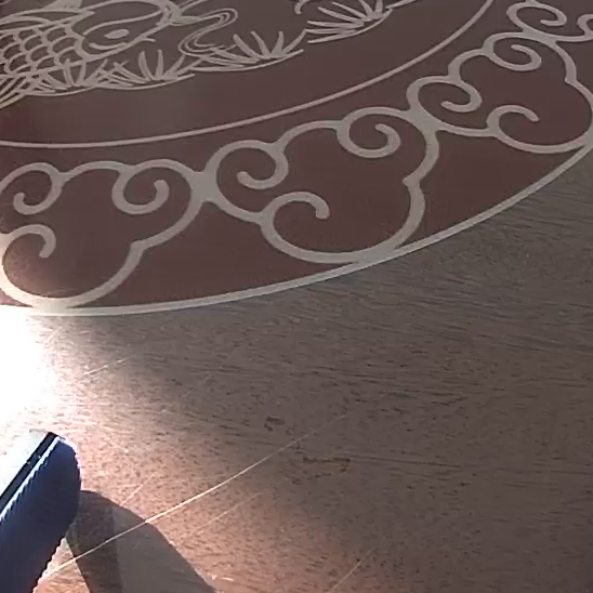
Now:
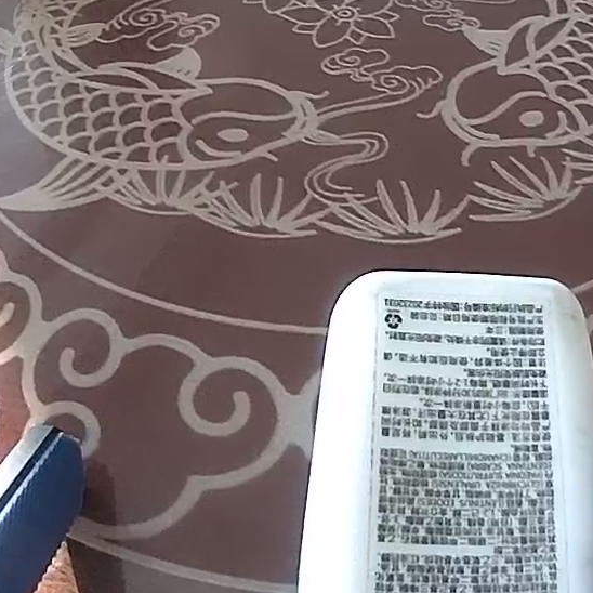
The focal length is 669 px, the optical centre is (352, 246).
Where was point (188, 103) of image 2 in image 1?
[77, 24]
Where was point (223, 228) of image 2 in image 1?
[123, 89]
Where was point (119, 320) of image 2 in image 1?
[55, 164]
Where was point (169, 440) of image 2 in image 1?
[111, 225]
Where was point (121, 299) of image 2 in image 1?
[53, 151]
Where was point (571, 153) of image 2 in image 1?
out of view
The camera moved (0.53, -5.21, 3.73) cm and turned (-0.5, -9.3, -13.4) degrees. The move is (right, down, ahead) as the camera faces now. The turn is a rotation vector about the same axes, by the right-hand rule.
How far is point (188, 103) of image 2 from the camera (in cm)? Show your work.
Same point in image 1: (77, 24)
Lens distortion: too large to triangulate
Depth ≈ 17.0 cm
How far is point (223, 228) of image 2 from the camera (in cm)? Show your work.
Same point in image 1: (123, 89)
Lens distortion: too large to triangulate
Depth ≈ 14.6 cm
